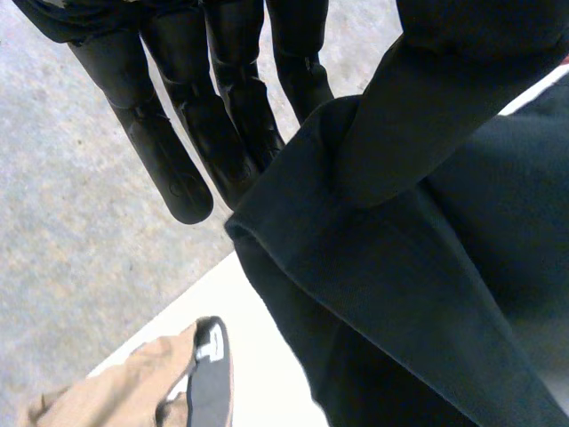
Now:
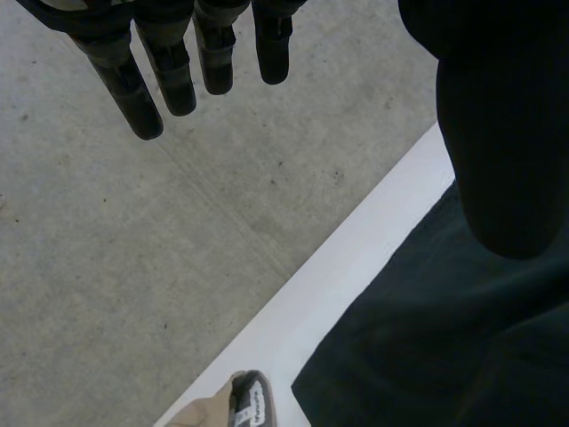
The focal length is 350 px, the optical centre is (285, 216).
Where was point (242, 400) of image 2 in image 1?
[202, 338]
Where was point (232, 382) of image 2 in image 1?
[197, 324]
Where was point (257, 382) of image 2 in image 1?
[217, 325]
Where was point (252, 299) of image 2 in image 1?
[214, 252]
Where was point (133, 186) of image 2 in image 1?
[110, 132]
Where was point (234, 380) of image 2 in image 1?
[198, 322]
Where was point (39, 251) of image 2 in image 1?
[9, 184]
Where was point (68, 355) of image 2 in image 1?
[34, 286]
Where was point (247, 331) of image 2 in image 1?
[207, 280]
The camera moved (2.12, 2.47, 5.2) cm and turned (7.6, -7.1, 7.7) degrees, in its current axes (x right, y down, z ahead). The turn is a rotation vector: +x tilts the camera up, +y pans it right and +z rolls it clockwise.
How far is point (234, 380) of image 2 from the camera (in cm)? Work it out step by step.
In image 1: (198, 322)
Lens distortion: small
With the camera's turn undone = (198, 322) rotated by (-7.6, 7.1, -7.7) degrees = (258, 381)
Disparity in x = 258 − 234 = 24 px
Pixels from centre = 258 − 285 = -27 px
Depth = (focal length × move right − pixels from centre × move ahead) ÷ disparity = (350 × 2.12 − (-27) × 5.2) ÷ 24 = (742 − (-140.4)) ÷ 24 = 882.4 ÷ 24 = 36.8 cm
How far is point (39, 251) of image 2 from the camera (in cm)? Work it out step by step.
In image 1: (9, 184)
Lens distortion: small
With the camera's turn undone = (9, 184) rotated by (-7.6, 7.1, -7.7) degrees = (74, 263)
Disparity in x = 74 − 39 = 35 px
Pixels from centre = 74 − 285 = -211 px
Depth = (focal length × move right − pixels from centre × move ahead) ÷ disparity = (350 × 2.12 − (-211) × 5.2) ÷ 35 = (742 − (-1097.2)) ÷ 35 = 1839.2 ÷ 35 = 52.5 cm
